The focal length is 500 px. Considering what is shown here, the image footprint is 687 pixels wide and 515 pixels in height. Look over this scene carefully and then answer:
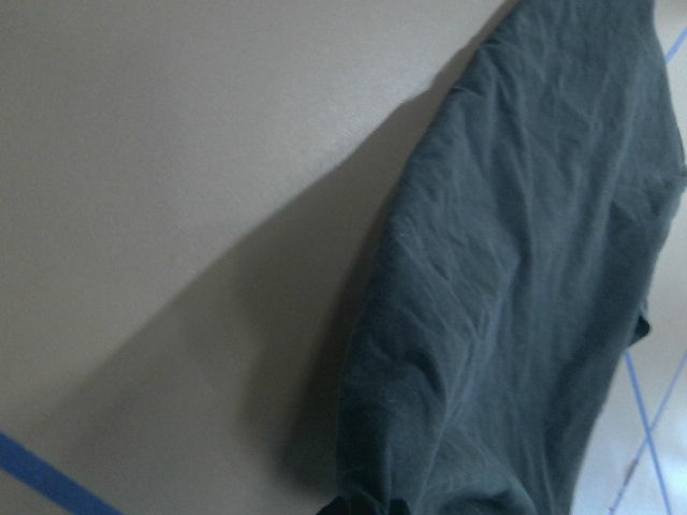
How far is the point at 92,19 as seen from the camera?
198 millimetres

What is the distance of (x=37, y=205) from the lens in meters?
0.191

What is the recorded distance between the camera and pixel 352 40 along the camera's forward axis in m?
0.277

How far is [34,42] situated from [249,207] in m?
0.106

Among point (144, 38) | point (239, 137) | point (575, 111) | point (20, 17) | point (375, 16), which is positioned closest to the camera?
point (20, 17)

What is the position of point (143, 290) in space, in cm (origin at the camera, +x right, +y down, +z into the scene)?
(-8.5, 1.3, 21.1)

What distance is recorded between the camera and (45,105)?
19.3 cm

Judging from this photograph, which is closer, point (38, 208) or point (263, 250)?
point (38, 208)

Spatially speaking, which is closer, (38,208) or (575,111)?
(38,208)

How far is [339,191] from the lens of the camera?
269mm

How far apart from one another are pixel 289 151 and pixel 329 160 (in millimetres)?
23

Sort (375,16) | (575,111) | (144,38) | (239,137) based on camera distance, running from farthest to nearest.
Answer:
(575,111) → (375,16) → (239,137) → (144,38)

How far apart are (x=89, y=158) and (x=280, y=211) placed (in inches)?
3.45

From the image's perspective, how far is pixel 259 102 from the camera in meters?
0.250

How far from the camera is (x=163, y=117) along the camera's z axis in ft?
0.727

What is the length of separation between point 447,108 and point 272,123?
0.348ft

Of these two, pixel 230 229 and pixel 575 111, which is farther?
pixel 575 111

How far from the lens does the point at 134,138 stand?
21.4 cm

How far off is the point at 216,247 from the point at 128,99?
73 mm

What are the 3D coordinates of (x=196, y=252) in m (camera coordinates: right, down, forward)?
(-0.066, -0.003, 0.224)

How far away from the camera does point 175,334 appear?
0.217 meters

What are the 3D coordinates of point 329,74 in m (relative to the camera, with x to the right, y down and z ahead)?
(-0.008, -0.101, 0.271)

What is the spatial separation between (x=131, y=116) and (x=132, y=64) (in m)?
0.021
